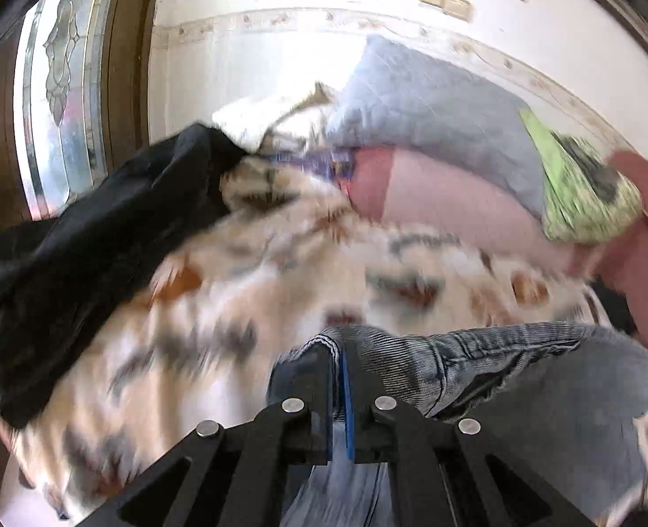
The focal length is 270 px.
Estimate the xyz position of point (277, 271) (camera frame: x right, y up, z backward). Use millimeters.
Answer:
(-64, -10, -374)

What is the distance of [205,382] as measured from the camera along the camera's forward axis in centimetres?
24.9

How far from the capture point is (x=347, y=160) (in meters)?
0.65

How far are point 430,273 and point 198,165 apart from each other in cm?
46.6

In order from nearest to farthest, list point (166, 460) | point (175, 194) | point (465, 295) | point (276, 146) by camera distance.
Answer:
point (166, 460) < point (175, 194) < point (465, 295) < point (276, 146)

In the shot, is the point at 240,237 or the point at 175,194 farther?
the point at 240,237

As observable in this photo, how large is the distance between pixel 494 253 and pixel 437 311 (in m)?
0.36

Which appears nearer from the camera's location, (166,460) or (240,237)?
(166,460)

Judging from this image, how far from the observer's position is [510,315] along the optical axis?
0.42 metres

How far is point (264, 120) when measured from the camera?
607 millimetres

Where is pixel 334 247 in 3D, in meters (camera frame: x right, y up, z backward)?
(0.019, 0.028, -0.500)

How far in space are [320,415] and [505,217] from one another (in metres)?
0.73

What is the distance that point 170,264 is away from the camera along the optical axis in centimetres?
35.2

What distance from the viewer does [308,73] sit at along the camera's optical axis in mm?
749

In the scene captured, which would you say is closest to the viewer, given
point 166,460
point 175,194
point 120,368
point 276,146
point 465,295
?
point 166,460

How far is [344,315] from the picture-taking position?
371mm

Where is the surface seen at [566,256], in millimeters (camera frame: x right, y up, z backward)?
(731, 37, -586)

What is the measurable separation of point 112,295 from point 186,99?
0.91 metres

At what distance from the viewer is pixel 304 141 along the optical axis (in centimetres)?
62.3

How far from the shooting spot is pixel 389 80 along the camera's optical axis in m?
0.56

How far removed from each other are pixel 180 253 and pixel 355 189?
1.481 feet

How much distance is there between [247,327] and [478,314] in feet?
1.22

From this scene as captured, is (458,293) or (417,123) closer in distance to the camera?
(458,293)
